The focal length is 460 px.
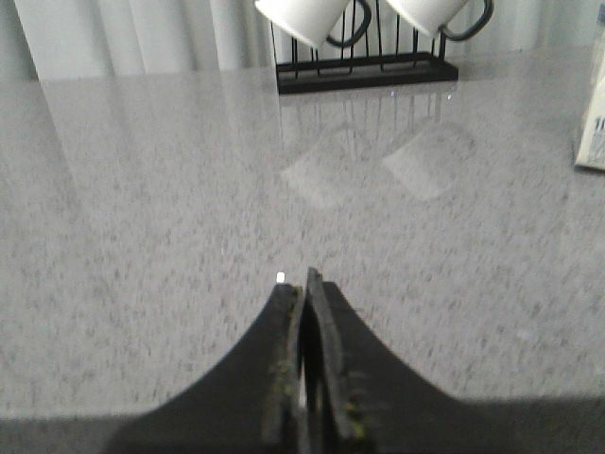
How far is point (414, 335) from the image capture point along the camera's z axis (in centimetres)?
20.2

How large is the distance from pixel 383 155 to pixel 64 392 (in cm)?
28.5

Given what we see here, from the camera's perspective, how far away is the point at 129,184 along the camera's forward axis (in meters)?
0.36

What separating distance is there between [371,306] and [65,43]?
2.306ft

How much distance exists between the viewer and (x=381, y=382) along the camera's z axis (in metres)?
0.07

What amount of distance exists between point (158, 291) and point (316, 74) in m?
0.48

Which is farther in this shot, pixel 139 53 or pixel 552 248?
pixel 139 53

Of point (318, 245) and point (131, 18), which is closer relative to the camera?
point (318, 245)

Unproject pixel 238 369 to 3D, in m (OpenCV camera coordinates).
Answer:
(-0.011, 0.027, 0.076)

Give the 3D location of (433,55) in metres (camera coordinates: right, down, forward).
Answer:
(0.183, -0.212, 0.657)

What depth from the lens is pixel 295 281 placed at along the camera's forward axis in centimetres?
24.1

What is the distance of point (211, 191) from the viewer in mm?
346

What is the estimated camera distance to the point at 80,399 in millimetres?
183

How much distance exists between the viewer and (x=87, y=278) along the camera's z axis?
255 millimetres

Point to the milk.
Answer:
[593, 132]

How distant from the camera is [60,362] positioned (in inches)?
7.90

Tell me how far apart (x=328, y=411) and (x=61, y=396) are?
155mm

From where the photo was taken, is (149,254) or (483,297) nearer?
(483,297)
